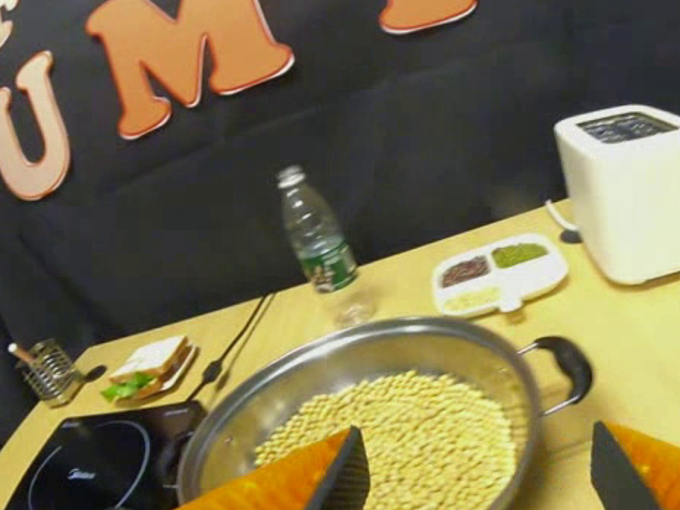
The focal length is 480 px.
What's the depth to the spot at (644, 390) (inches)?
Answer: 10.7 inches.
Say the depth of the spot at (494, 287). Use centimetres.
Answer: 49.5 centimetres.
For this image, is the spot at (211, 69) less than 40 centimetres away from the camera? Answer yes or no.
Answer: No.
